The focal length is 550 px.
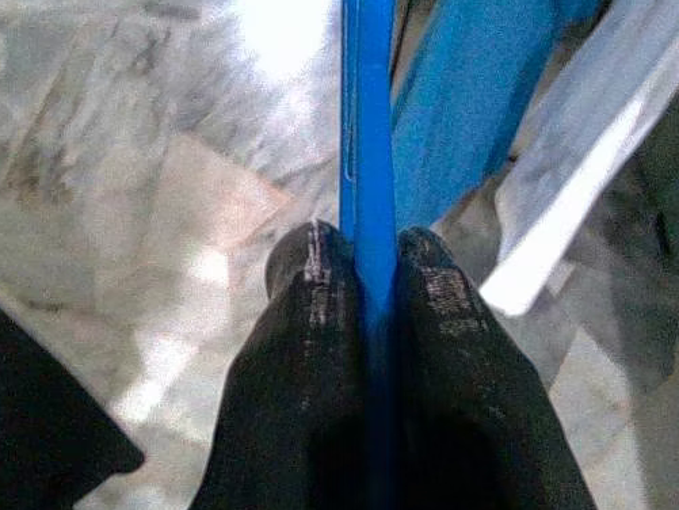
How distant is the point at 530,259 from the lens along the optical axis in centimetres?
83.7

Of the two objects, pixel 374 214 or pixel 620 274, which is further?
pixel 620 274

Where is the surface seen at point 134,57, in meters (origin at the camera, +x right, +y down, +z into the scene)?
(-0.500, -0.482, 1.321)

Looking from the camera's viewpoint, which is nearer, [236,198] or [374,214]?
[374,214]

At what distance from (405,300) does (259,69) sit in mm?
1373

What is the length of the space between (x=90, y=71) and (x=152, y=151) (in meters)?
0.329

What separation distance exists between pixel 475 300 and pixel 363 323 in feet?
0.051

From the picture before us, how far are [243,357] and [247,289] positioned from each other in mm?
892

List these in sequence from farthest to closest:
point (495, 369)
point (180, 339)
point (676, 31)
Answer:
point (180, 339) → point (676, 31) → point (495, 369)

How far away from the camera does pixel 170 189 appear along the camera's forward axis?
106.1 cm

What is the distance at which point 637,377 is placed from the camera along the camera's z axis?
0.958 metres

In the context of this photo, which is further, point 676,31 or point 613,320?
point 613,320

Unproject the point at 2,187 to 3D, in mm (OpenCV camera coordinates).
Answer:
(-631, -125, 1009)

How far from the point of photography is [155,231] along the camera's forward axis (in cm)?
99.2

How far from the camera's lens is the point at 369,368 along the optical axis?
75 mm

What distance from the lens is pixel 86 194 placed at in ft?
3.362

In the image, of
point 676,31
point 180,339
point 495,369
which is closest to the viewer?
point 495,369

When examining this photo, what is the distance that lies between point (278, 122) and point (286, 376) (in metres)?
1.216

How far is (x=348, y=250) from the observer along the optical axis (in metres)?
0.085

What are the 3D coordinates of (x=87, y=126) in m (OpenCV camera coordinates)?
(-0.531, -0.270, 1.140)

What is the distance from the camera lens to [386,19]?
0.092 m

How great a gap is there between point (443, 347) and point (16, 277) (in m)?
0.997

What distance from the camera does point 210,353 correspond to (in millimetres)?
869
